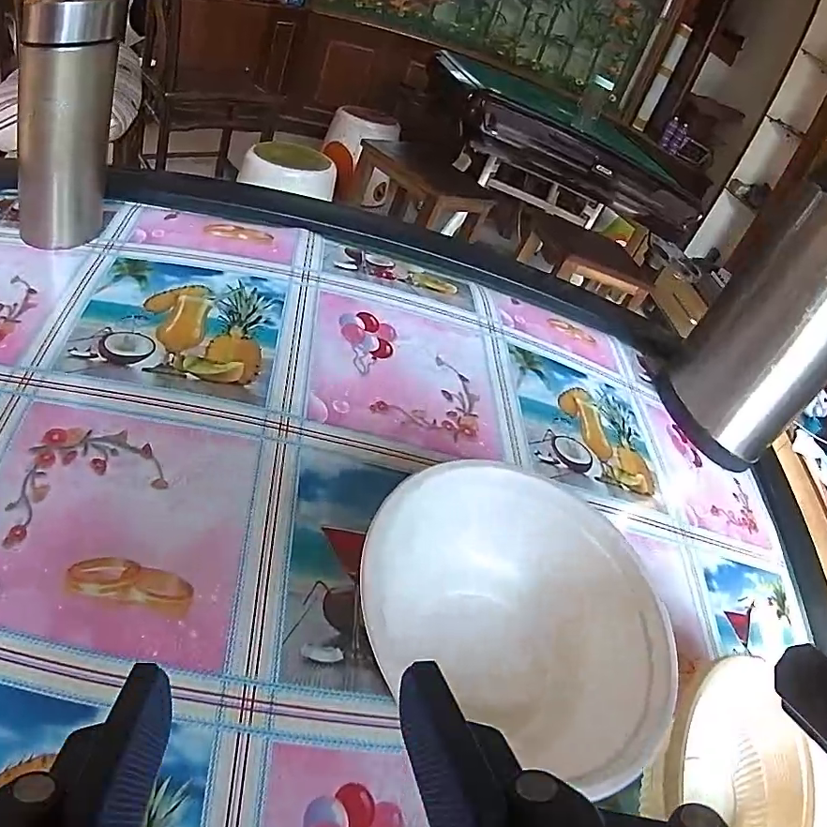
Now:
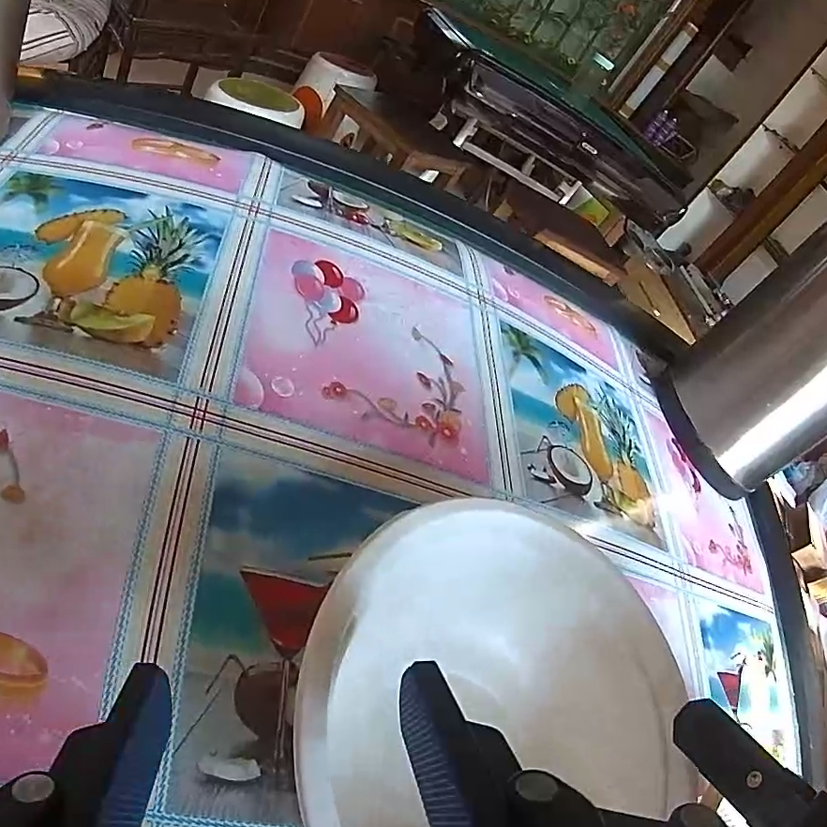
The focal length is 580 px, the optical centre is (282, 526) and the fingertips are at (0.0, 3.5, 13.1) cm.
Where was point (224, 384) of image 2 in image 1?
[299, 407]
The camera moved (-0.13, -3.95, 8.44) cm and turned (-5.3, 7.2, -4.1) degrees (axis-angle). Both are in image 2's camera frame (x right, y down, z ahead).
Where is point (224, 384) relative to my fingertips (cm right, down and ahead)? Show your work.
Same point in image 1: (299, 407)
Lens distortion: small
Without the rotation = (299, 407) rotated by (5.3, -7.2, 4.1) degrees = (236, 348)
Shift in y = 348 - 384 = -36 px
Pixels from centre = 348 - 526 = -178 px
Depth = (focal length · move down - pixels from centre · move ahead) / shift = (580 · (-3.95) - (-178) · 8.44) / (-36) = (-2291 - (-1502.32)) / (-36) = -788.68 / (-36) = 21.9 cm
Right of the camera = (x - centre x) · depth / focal length = (224 - 282) · 21.9 / 580 = -2.2 cm
Down from the camera = (y - centre y) · depth / focal length = (384 - 526) · 21.9 / 580 = -5.4 cm
From the fingertips = (right, down, depth) - fingertips = (-2.2, -5.4, 21.9) - (0.0, 3.5, 13.1) = (-2.2, -8.9, 8.8) cm
Between the fingers? no
